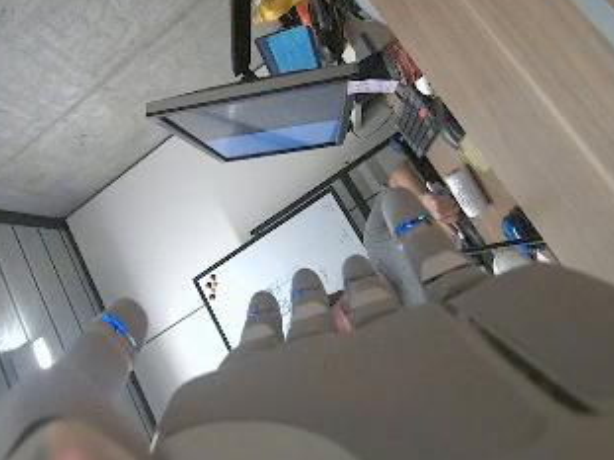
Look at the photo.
Looking through the camera, pixel x=330, y=206 is about 7 ft away.
From the viewpoint of this photo, pixel x=145, y=271 is 8 ft away.
Pixel x=518, y=2 sits 1 ft from the camera.
The distance separating pixel x=330, y=206 and pixel x=103, y=279 is roughly 5 ft.
